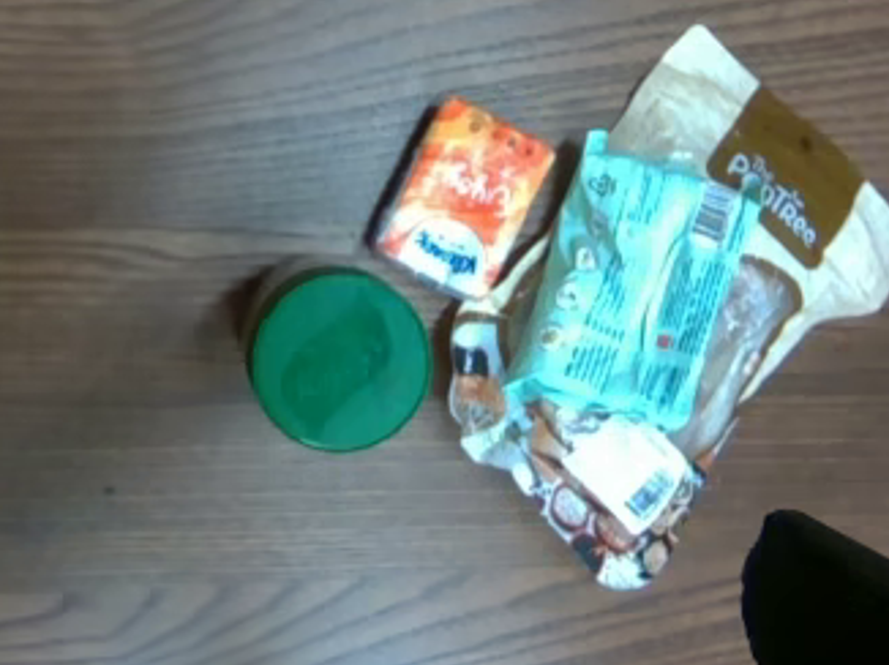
[request] Sideways distance, fingertips to the teal packet at column 655, row 227?
[reply] 13.8 cm to the right, approximately.
[request] How much approach distance remains between the fingertips and the teal packet at column 655, row 227?
[reply] 26.5 cm or so.
